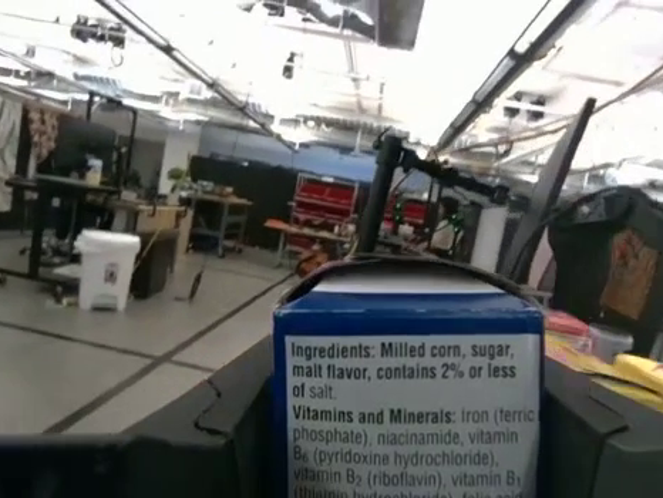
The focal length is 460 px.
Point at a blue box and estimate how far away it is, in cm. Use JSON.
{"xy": [406, 382], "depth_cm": 7.2}
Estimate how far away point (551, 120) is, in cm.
507.9
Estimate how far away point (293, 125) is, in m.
5.567
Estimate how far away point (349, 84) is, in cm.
528.2
